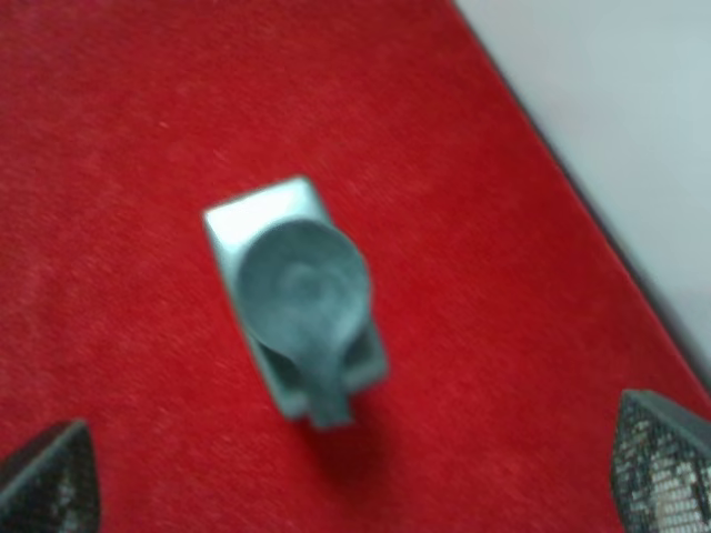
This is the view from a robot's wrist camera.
**Question:** Estimate the distance that separates the spot at (411, 219) and the spot at (528, 183). (in centimetres) Tell me briefly.
**Answer:** It's about 5.4 centimetres.

**Question:** From this vantage point, how far off is the spot at (411, 219), in centimetres? Tell me briefly.
**Answer:** Somewhere near 28.6 centimetres.

**Question:** Is the camera more than 16 centimetres away from the spot at (218, 154)? Write 1 for yes and 0 for no.
**Answer:** 1

**Question:** I want to know how far the spot at (28, 124) is from the spot at (218, 154). (in centimetres) Tell me briefly.
**Answer:** I'd say 7.4 centimetres.

**Question:** Given 10 centimetres, is the spot at (459, 503) nearer the camera than that? Write 1 for yes and 0 for no.
**Answer:** 0

